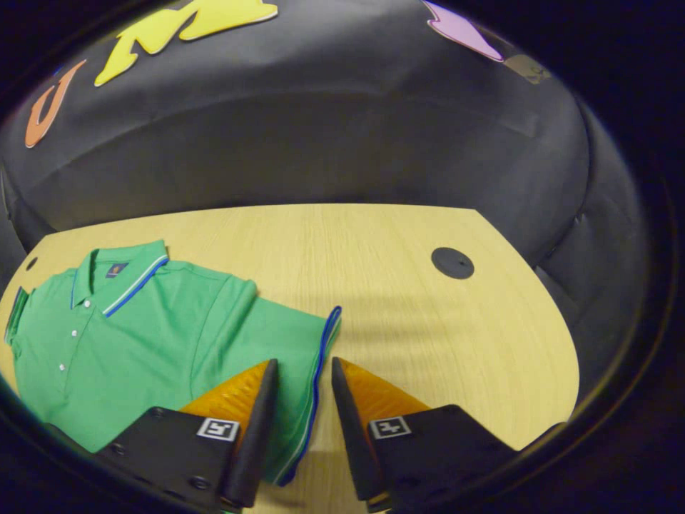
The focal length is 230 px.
Q: I need the actual distance from the black round cover at (452, 263) to the green polo shirt at (129, 336), not the on-screen one.
Options: 16.0 cm | 33.6 cm
A: 33.6 cm
Q: Where along the depth axis is the green polo shirt at (129, 336), counting from the camera?
Options: 38.2 cm | 12.0 cm | 17.7 cm | 26.0 cm
A: 12.0 cm
Q: Quick one: the black round cover at (452, 263) or the wooden table at (414, 321), which is farther out from the camera?
Options: the black round cover | the wooden table
A: the black round cover
Q: Going by depth from the camera, is the spot at (190, 343) the nearer one relative to the spot at (146, 250)?
Options: Yes | No
A: Yes
Q: Measured from the camera, is the spot at (442, 302) farther than the spot at (477, 372)?
Options: Yes | No
A: Yes
Q: How far away from the viewer does the spot at (359, 152) sit?
Options: 28.9 cm | 61.2 cm | 129.7 cm | 13.6 cm
A: 28.9 cm
Q: How much distance separates the camera from the spot at (275, 140)?
Options: 38.4 cm | 26.0 cm | 56.7 cm | 83.7 cm
A: 26.0 cm
Q: What's the depth to the spot at (219, 275)?
Options: 48.5 cm | 19.9 cm | 31.1 cm | 12.7 cm
A: 19.9 cm
